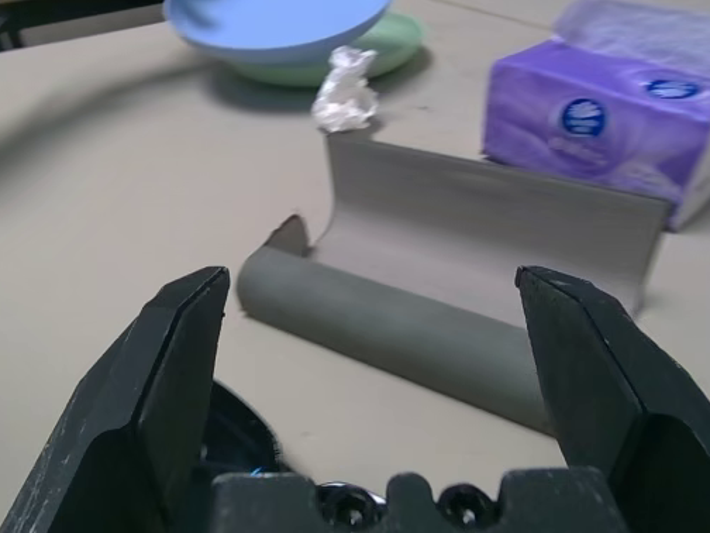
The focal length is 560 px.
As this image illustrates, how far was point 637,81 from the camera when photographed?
0.934 feet

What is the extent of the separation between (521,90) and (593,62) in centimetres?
4.0

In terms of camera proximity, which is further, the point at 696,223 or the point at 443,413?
the point at 696,223

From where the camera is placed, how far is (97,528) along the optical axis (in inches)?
2.89

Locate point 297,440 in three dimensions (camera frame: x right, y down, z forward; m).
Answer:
(-0.020, 0.061, 0.196)

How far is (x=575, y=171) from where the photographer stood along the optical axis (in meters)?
0.311

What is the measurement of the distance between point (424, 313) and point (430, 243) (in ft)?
0.244

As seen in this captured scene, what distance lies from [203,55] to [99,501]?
550 mm

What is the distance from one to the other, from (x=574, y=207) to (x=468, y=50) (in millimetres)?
358

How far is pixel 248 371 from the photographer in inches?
8.73

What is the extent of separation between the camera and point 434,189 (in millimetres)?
264

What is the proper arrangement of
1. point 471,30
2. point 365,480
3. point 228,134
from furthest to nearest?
point 471,30 > point 228,134 > point 365,480

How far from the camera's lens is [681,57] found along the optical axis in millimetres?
290

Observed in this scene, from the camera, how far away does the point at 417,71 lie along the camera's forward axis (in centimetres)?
49.8

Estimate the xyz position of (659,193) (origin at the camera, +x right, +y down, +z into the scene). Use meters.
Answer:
(0.151, -0.036, 0.284)

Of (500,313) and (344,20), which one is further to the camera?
(344,20)

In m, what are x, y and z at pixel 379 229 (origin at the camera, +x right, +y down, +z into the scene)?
(0.013, -0.019, 0.289)

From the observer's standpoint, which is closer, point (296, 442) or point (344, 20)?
point (296, 442)

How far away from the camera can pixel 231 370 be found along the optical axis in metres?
0.222

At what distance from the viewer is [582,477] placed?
0.064 meters

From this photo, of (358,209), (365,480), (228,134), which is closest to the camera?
(365,480)

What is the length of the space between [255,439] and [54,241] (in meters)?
0.190

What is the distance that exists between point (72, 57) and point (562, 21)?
1.604 feet
